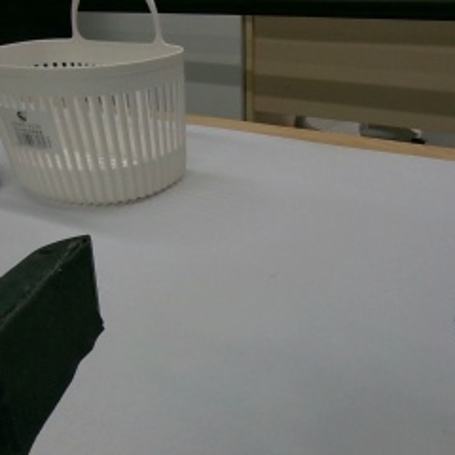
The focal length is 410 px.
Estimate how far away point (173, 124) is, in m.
0.31
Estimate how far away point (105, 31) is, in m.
1.58
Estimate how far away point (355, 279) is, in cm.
23.1
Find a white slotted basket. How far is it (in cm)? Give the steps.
Location: (86, 143)
Endpoints: (2, 142), (183, 69)
Size in the image = sqrt((183 - 2)^2 + (142 - 69)^2) = 195 px
Real size ≈ 14.3 cm
Depth = focal length * real size / size in the image = 410 * 14.3 / 195 = 30.1 cm
